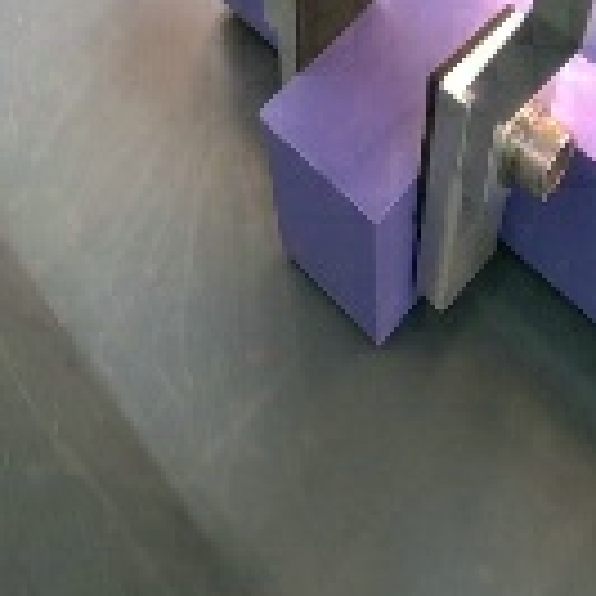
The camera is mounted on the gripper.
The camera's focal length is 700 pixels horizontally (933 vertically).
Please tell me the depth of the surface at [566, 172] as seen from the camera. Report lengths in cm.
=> 13.3 cm
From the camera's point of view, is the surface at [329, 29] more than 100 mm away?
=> yep
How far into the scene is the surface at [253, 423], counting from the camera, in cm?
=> 13.9 cm
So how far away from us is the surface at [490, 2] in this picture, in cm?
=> 15.1 cm
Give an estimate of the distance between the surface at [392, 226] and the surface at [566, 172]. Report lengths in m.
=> 0.036 m
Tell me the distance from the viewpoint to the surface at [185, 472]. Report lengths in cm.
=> 13.6 cm
